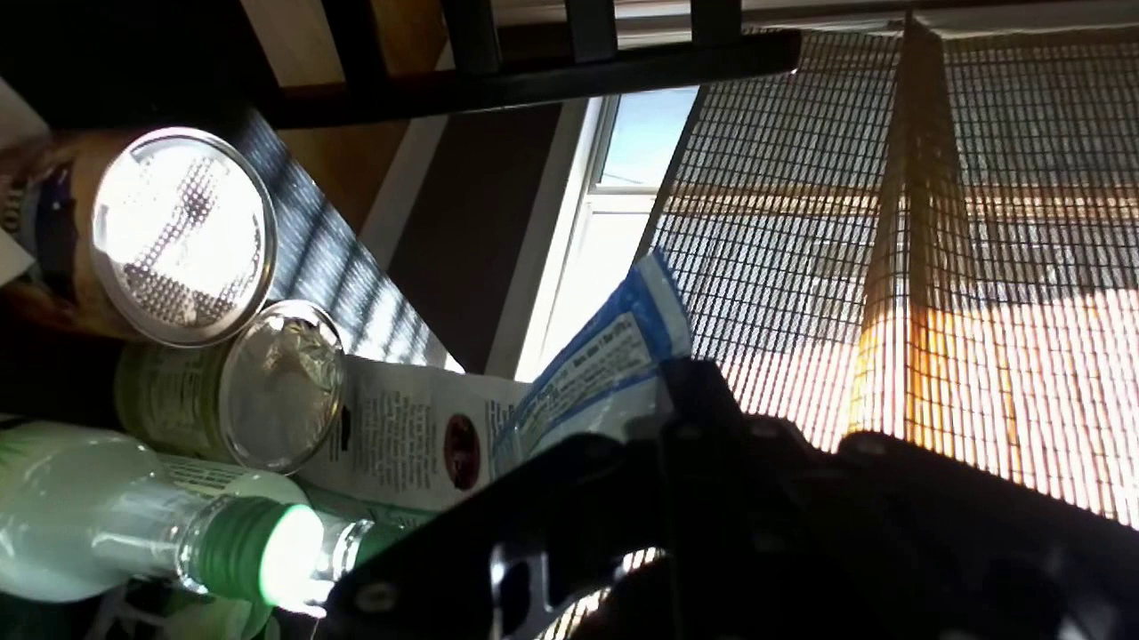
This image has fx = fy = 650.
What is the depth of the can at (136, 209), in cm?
23.2
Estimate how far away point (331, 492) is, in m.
0.386
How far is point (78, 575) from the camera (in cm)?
18.3
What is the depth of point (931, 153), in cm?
143.2
